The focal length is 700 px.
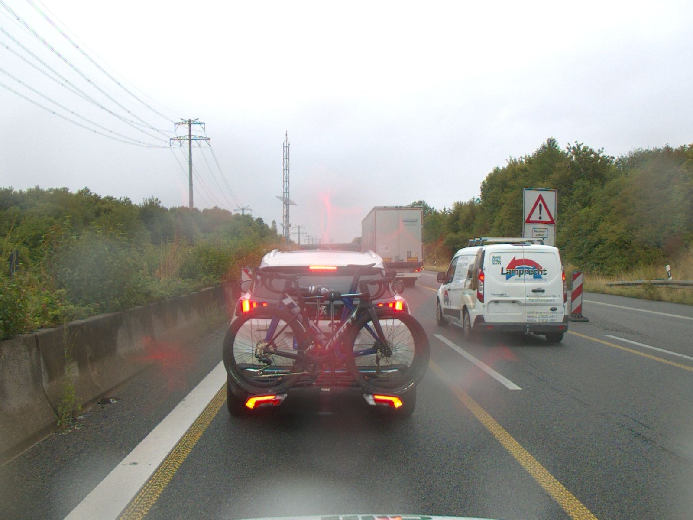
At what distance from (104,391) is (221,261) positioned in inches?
421

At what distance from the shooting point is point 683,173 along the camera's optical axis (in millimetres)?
40013

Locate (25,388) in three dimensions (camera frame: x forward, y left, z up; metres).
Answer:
(5.80, 2.68, -1.02)

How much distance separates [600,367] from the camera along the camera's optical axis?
1003cm

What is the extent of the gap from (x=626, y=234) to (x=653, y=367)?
106 feet

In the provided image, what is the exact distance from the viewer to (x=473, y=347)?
1214 cm

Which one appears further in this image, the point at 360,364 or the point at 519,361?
the point at 519,361

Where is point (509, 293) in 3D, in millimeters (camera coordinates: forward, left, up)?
(12150, -2821, -552)

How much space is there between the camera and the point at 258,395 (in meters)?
5.40

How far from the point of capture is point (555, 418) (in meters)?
6.70

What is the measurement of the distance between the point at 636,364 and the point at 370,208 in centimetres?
2657

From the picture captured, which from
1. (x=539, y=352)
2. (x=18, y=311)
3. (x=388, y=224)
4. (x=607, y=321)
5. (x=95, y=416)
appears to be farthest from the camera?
(x=388, y=224)

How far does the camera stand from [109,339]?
26.7 ft

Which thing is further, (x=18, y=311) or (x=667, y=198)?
(x=667, y=198)

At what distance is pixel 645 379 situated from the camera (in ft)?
29.4

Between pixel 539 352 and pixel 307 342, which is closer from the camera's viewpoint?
pixel 307 342

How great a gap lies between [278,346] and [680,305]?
21365 mm

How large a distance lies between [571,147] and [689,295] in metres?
34.9

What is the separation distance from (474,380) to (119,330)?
445 centimetres

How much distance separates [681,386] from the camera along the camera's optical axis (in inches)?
337

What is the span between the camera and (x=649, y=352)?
11533 millimetres

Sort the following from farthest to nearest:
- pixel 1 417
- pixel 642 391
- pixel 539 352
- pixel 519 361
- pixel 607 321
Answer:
pixel 607 321
pixel 539 352
pixel 519 361
pixel 642 391
pixel 1 417

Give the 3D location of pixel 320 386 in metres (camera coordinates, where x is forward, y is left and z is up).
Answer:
(5.50, 0.20, -0.94)
